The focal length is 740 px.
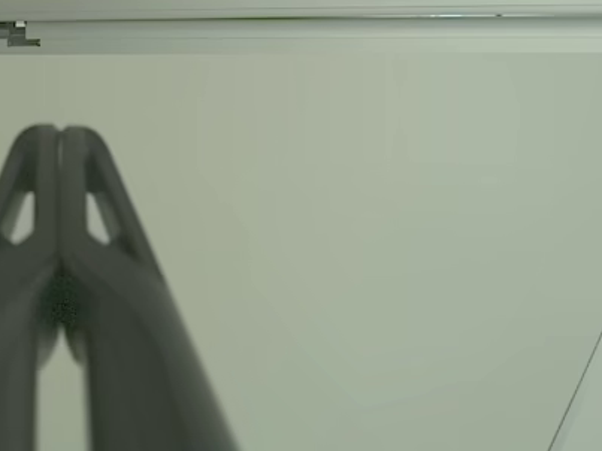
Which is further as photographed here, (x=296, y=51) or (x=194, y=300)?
(x=194, y=300)

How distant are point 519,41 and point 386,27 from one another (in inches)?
5.67

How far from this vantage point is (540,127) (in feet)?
3.163

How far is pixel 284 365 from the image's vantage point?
110.4 centimetres

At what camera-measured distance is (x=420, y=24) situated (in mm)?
826

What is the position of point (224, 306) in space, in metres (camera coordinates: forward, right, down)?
(1.010, -0.100, 0.107)

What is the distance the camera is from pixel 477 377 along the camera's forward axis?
1.219 m

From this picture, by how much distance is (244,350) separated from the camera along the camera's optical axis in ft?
3.503

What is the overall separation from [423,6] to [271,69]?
0.549 ft

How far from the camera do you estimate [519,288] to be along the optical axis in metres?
1.128

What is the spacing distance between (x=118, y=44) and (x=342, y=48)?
0.243 m

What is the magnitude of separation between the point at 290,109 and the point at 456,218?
0.919ft

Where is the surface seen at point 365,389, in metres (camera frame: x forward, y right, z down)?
(1.174, 0.082, 0.229)

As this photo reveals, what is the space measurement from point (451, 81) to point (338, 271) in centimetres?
28.3

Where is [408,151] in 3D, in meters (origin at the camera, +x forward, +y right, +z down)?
(0.932, 0.122, -0.090)

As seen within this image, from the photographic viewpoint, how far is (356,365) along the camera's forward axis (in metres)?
1.138

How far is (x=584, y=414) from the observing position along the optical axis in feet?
4.433

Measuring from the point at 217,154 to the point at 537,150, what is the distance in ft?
1.259

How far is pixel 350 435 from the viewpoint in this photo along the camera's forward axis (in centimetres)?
122.9
